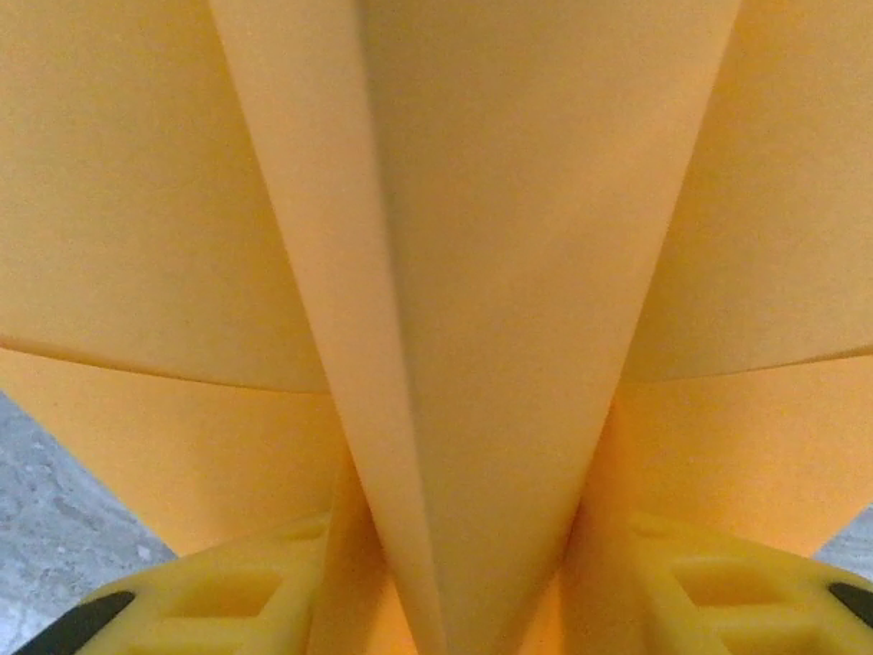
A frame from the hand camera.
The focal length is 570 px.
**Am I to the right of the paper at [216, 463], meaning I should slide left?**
yep

